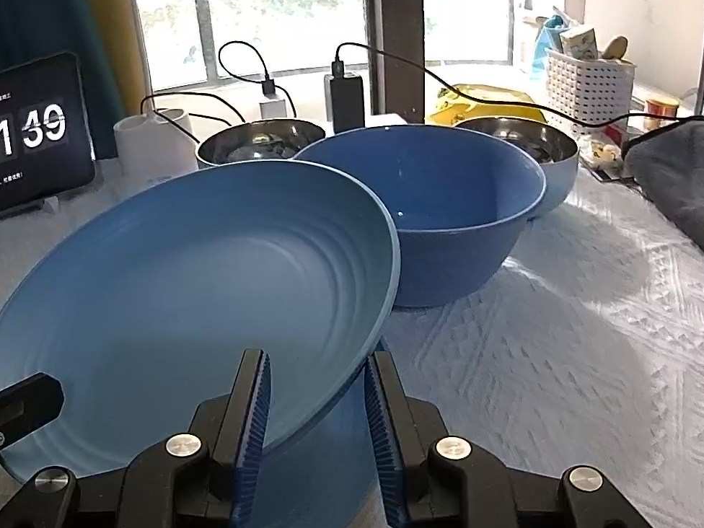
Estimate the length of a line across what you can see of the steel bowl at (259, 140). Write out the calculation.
Actual size ≈ 11.8 cm
Edges: (197, 147), (324, 134)
Size in pixels = √((324 - 197)² + (147 - 134)²) = 128 px
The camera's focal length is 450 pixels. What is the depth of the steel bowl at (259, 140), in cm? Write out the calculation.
Distance from the camera = focal length · actual size / size in pixels = 450 · 11.8 / 128 = 41.5 cm
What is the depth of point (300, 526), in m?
0.165
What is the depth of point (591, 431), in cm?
18.7
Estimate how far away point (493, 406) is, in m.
0.214
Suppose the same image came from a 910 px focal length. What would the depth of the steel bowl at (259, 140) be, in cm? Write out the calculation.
Distance from the camera = focal length · actual size / size in pixels = 910 · 11.8 / 128 = 83.9 cm
